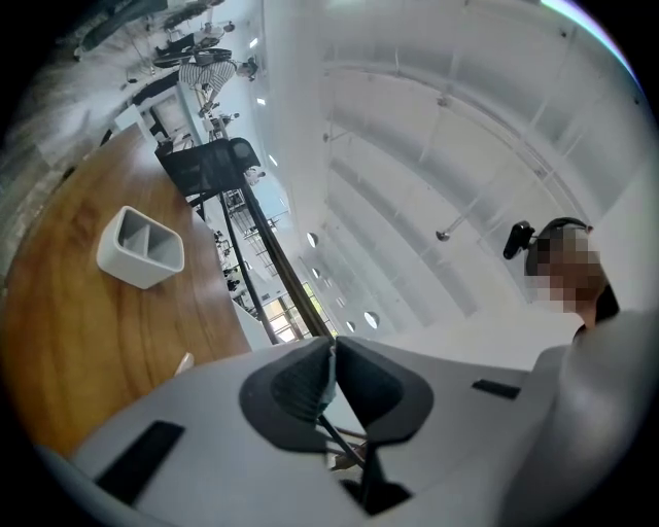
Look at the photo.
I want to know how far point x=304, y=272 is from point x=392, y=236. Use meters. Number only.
4.62
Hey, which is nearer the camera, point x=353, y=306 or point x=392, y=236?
point x=392, y=236
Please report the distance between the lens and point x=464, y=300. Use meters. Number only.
2.64
